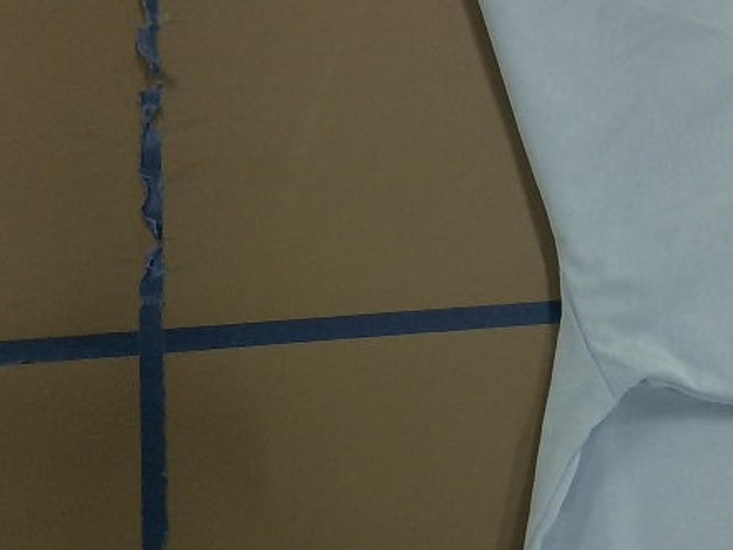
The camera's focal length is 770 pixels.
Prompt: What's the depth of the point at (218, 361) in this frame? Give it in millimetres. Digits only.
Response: 318

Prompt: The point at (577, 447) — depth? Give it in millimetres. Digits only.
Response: 303

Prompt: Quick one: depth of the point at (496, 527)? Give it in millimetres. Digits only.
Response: 301

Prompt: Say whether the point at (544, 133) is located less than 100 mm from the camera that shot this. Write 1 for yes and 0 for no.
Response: 0

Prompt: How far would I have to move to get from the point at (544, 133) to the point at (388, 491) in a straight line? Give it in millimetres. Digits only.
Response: 174

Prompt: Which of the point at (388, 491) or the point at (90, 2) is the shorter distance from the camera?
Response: point at (388, 491)

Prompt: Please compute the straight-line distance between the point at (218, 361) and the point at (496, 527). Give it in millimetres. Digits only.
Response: 131

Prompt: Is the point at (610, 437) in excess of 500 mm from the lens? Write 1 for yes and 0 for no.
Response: 0

